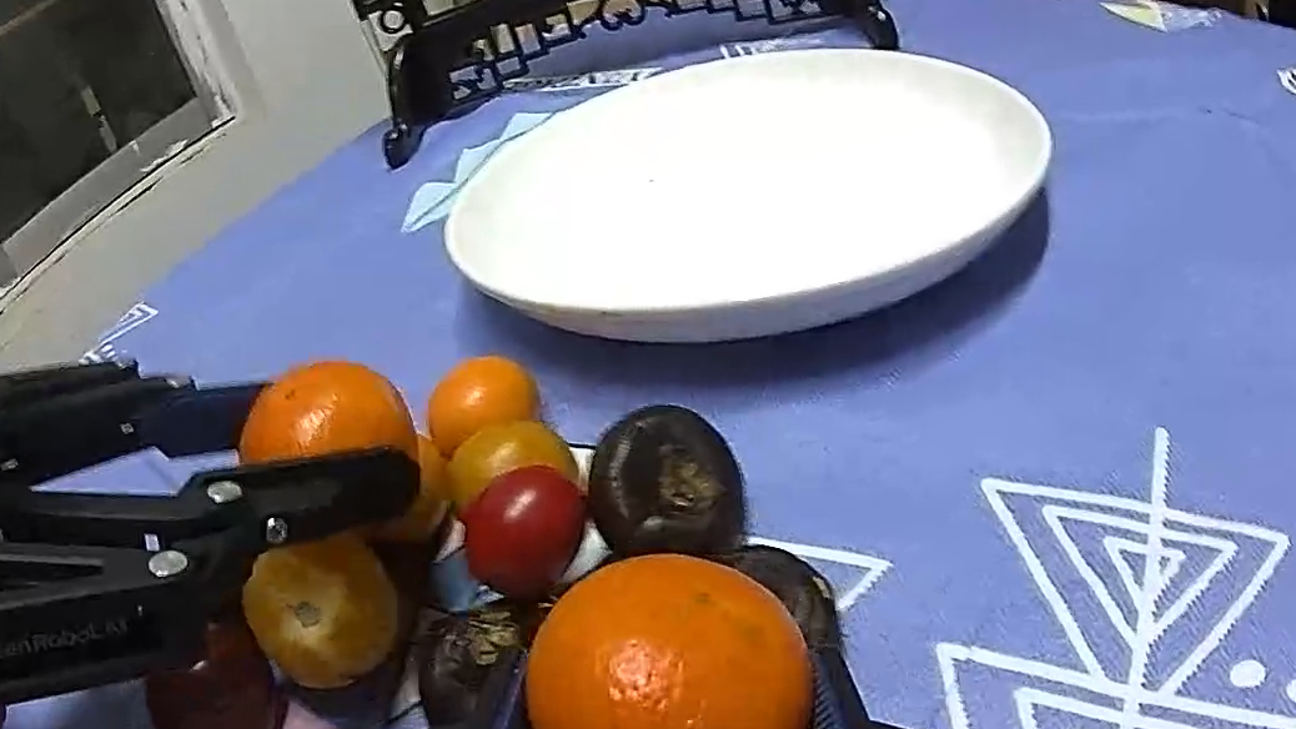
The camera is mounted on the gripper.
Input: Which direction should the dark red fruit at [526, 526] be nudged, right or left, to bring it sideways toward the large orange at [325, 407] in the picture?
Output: Left
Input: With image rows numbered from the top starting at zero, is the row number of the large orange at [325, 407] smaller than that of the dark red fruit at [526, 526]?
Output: Yes
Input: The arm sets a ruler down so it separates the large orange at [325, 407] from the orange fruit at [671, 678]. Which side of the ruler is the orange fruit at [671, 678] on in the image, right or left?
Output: Right
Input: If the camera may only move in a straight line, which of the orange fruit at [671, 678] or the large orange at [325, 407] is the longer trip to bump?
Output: The large orange
